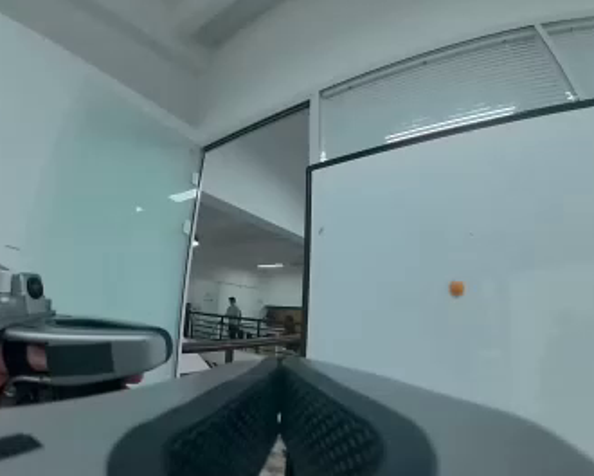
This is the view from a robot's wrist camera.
For the spot at pixel 200,103 and the spot at pixel 382,0, which is farther from the camera?
A: the spot at pixel 382,0
B: the spot at pixel 200,103
B
Am I right that the spot at pixel 447,164 is closer to the camera than the spot at pixel 188,188, or not?
A: Yes
B: No
A
Quick sanity check: the spot at pixel 81,161 more than 2600 millimeters out from the camera?
A: Yes
B: No
B
Where along the depth axis is the spot at pixel 432,289, counting from the camera?
A: 267 millimeters
B: 576 millimeters
B
camera to the spot at pixel 436,276 distance pls
A: 579 millimeters
B: 370 millimeters
A
The spot at pixel 432,289 to the spot at pixel 447,164, how far?
A: 303 millimeters
B: 142 millimeters
A
